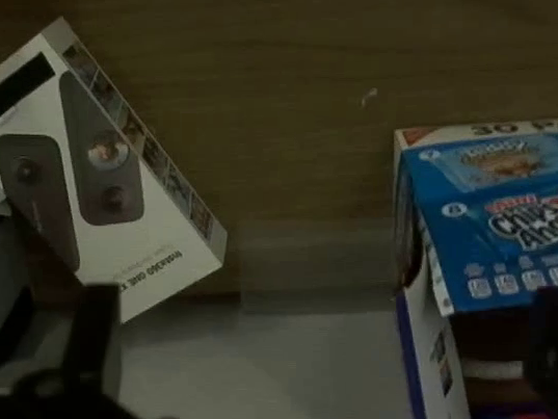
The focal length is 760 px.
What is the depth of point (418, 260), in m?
0.46
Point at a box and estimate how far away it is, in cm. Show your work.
Pixel: (57, 154)
Endpoints: (26, 219), (146, 128)
Apparent span = sqrt((146 - 26)^2 + (219 - 128)^2) = 151 px
Real span ≈ 12.2 cm
Depth = focal length * real span / apparent span = 760 * 12.2 / 151 = 61.4 cm
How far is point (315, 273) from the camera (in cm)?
68.2
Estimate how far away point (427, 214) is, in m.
0.48
